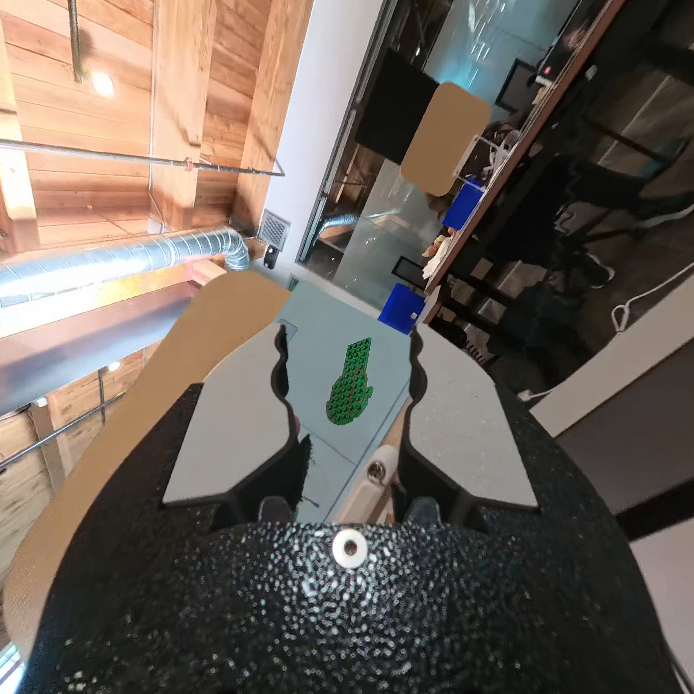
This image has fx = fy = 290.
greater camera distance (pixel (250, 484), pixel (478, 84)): pixel (478, 84)
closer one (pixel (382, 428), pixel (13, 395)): pixel (382, 428)
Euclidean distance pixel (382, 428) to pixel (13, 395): 235.1 cm
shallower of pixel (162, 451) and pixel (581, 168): pixel (162, 451)
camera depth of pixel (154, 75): 224.6 cm
